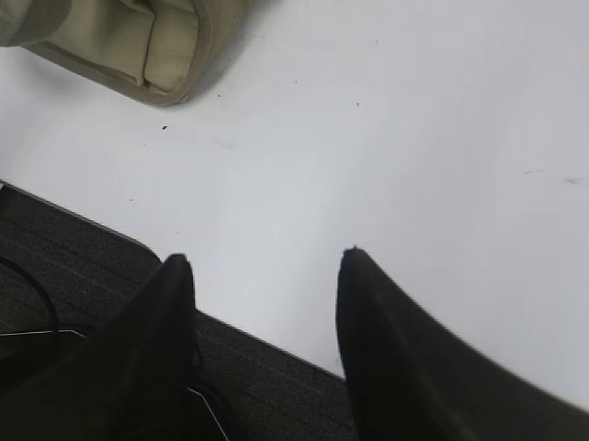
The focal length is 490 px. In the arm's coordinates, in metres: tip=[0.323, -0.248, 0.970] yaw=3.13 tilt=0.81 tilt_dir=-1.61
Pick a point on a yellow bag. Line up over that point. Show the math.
Yellow bag: pixel (99, 17)
Where the gripper would land: (248, 377)
Error right in the picture: about -0.104 m
Error up in the picture: about 0.214 m
Picture right, in the arm's axes = (cos(yaw), sin(yaw)) = (cos(3.13), sin(3.13)) = (-1.000, 0.012)
Picture up, in the arm's axes = (-sin(yaw), cos(yaw)) = (-0.012, -1.000)
Move = error right * picture right + error up * picture up = -0.104 * (-1.000, 0.012) + 0.214 * (-0.012, -1.000) = (0.101, -0.215) m
Target = tip + move = (0.323, -0.248) + (0.101, -0.215) = (0.424, -0.463) m
Distance to move = sqrt(0.101^2 + (-0.215)^2) = 0.238 m
Lined up to begin with (within 0.02 m)? 0.238 >= 0.02, so no
